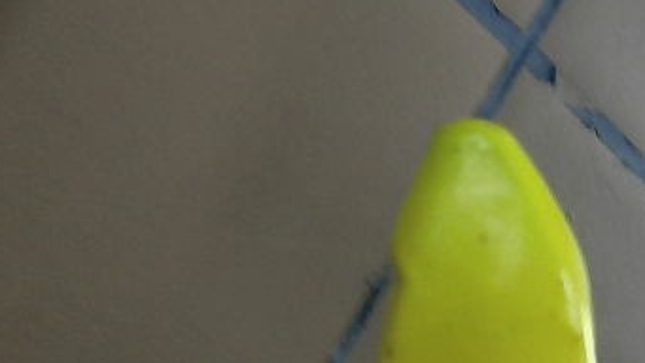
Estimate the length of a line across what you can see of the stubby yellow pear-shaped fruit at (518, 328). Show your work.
Actual size ≈ 3.6 cm
Endpoints: (386, 328), (591, 328)
Apparent size = 591 - 386 = 205 px
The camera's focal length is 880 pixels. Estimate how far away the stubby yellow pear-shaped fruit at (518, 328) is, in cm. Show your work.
Depth = focal length × actual size / apparent size = 880 × 3.6 / 205 = 15.5 cm
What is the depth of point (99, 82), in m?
0.266
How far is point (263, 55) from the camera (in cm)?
29.6
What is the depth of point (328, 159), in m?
0.322
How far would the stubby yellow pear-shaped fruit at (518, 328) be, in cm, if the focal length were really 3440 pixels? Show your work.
Depth = focal length × actual size / apparent size = 3440 × 3.6 / 205 = 60.4 cm
